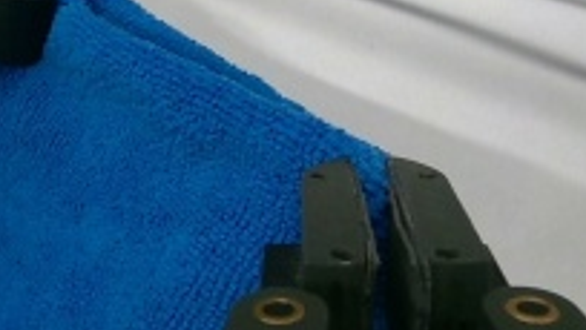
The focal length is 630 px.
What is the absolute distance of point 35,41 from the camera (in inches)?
6.75

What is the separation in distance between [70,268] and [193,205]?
0.040 metres

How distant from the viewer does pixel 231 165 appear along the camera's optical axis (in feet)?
0.434

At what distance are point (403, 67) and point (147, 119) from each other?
70 millimetres

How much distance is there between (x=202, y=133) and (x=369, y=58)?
2.33 inches

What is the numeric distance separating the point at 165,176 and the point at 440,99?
7.3 centimetres

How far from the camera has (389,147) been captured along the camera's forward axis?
159 millimetres

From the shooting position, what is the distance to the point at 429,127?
0.519ft

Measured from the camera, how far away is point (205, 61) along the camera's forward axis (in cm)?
15.7

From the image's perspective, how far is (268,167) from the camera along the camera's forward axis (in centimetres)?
12.4

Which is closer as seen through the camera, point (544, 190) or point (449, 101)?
point (544, 190)

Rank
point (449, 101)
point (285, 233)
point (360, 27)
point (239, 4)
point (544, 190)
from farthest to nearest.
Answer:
1. point (239, 4)
2. point (360, 27)
3. point (449, 101)
4. point (544, 190)
5. point (285, 233)

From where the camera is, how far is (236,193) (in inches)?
5.04

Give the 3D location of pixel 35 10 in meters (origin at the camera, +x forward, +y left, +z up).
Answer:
(0.166, 0.067, 0.041)

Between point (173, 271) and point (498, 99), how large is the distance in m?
0.089

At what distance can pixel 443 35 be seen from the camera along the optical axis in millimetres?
172

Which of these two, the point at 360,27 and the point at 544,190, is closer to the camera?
the point at 544,190

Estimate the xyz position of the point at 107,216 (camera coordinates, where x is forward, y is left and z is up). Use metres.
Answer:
(0.153, 0.045, -0.013)

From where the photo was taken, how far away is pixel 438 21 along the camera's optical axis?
175 millimetres

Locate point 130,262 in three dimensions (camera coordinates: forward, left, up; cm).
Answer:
(14.2, 3.7, -2.2)

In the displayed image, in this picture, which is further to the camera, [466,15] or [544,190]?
[466,15]

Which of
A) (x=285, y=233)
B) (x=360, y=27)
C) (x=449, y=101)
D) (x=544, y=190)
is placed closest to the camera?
(x=285, y=233)

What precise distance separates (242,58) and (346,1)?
3.6 centimetres
